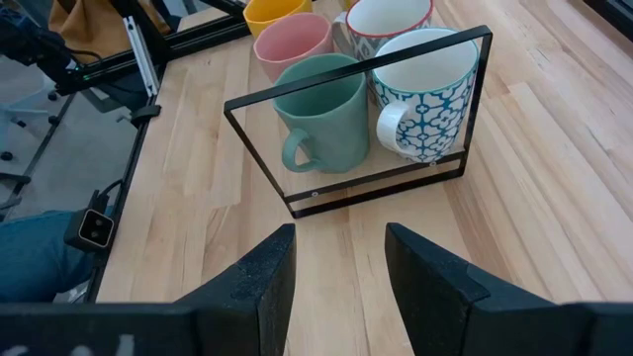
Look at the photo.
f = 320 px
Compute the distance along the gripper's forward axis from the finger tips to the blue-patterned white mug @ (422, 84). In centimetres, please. 16.2 centimetres or so.
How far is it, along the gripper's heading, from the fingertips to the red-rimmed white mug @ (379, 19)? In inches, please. Roughly 11.9 inches ahead of the tips.
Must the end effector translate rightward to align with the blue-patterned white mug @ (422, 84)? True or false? true
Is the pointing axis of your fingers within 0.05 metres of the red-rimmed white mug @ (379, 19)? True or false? false
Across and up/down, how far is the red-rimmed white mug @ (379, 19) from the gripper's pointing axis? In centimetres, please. It's 6.3 centimetres to the right and 9.9 centimetres up in the gripper's frame.
